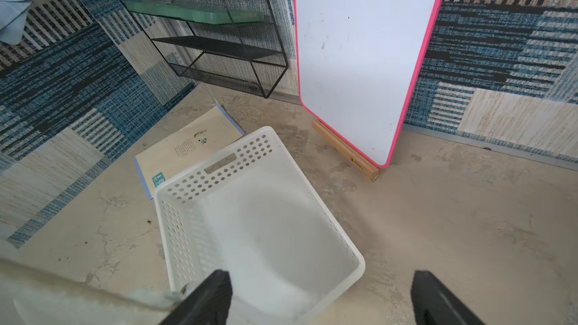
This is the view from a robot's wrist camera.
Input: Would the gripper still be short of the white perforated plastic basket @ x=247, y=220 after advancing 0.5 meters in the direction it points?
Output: No
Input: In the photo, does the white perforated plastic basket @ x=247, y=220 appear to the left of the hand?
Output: Yes
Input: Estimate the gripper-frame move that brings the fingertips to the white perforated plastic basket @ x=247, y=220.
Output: Left by 0.156 meters, down by 0.234 meters and forward by 0.302 meters
